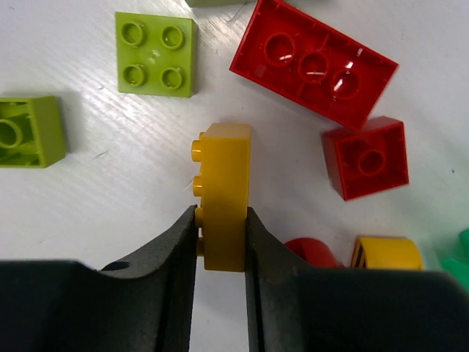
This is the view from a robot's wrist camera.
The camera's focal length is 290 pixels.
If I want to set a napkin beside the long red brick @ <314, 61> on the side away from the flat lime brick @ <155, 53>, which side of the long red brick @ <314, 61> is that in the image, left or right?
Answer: right
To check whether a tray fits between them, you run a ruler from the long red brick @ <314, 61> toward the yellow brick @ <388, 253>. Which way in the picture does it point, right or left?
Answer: right
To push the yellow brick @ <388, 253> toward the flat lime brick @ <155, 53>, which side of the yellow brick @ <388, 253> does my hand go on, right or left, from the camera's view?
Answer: right
